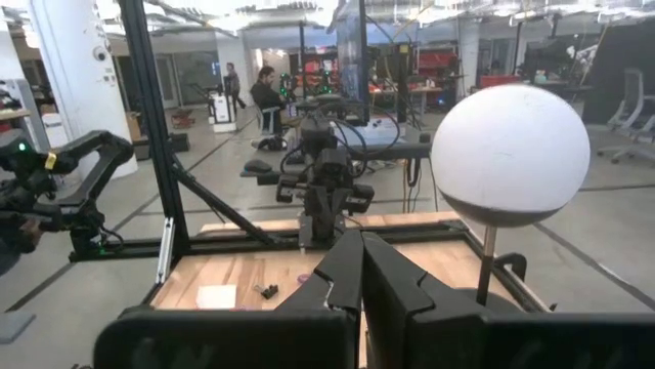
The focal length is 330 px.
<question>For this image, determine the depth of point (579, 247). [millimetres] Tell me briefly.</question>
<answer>The camera is separated from point (579, 247) by 2394 mm.</answer>
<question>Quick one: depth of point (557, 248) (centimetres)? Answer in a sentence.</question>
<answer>Relative to the camera, point (557, 248) sits at a depth of 243.2 cm.</answer>
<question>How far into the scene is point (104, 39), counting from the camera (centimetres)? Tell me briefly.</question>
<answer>Point (104, 39) has a depth from the camera of 346.8 cm.</answer>
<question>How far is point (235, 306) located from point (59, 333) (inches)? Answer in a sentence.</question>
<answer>Measured in 3D, the distance from point (235, 306) to point (59, 333) is 65.6 in.</answer>
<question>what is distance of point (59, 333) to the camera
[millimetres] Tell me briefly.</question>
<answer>Point (59, 333) appears at a camera distance of 1681 mm.</answer>
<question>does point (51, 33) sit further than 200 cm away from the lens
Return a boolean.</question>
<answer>True</answer>
